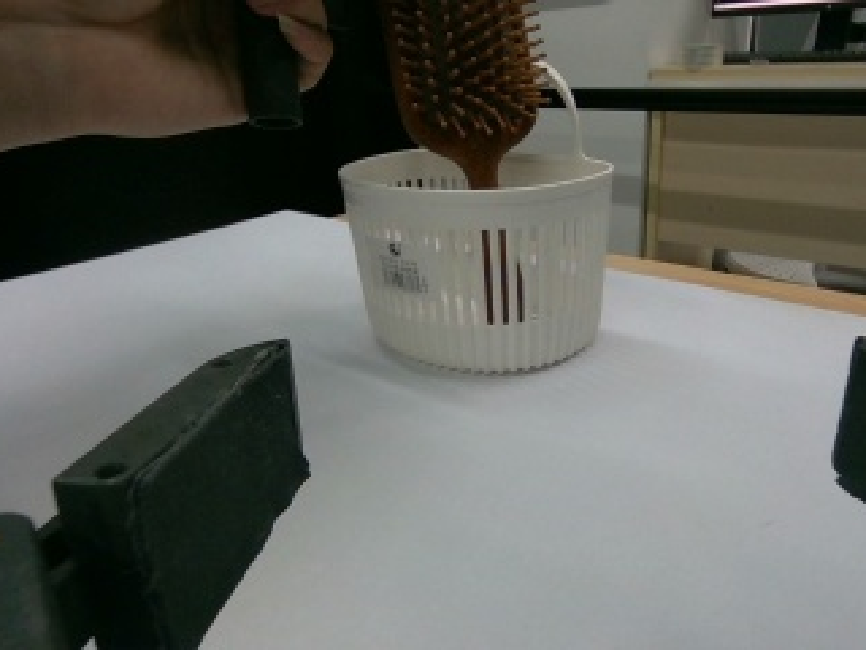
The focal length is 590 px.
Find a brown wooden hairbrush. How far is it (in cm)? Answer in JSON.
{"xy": [458, 41], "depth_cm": 29.9}
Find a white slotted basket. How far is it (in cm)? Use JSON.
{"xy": [480, 258], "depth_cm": 28.7}
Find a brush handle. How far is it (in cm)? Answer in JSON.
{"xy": [266, 58], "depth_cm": 26.2}
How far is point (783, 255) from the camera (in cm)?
139.4
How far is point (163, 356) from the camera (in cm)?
35.4
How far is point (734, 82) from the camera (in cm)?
125.6
